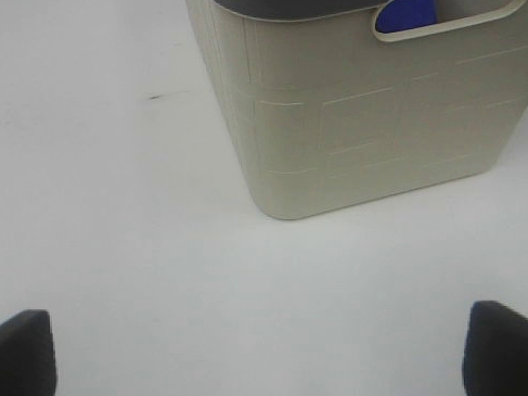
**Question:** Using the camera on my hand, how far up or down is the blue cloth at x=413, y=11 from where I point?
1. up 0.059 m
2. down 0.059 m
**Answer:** 1. up 0.059 m

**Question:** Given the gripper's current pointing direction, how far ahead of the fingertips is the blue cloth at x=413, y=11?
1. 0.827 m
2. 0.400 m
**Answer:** 2. 0.400 m

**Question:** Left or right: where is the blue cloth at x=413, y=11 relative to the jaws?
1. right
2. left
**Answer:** 1. right

